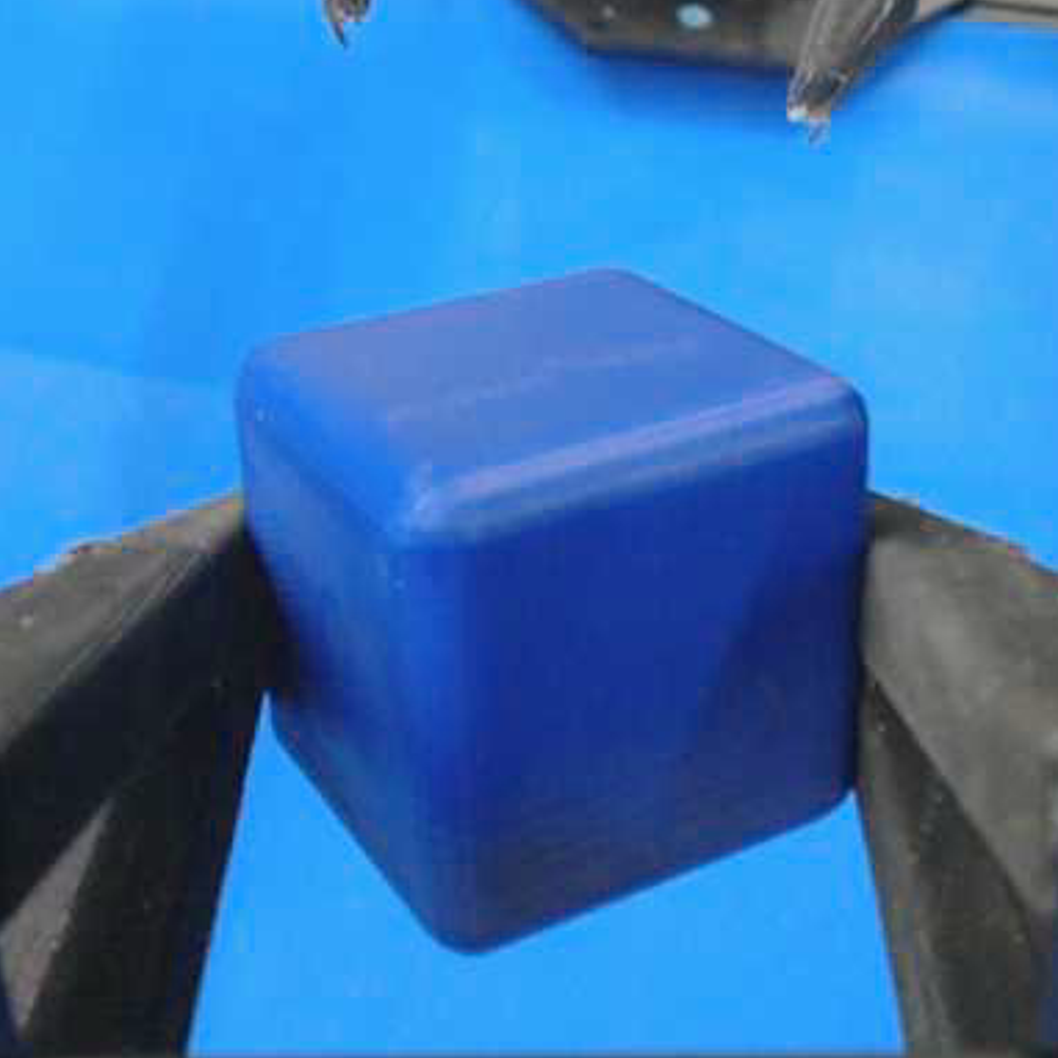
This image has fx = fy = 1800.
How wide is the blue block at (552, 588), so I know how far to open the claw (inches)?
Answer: 1.8
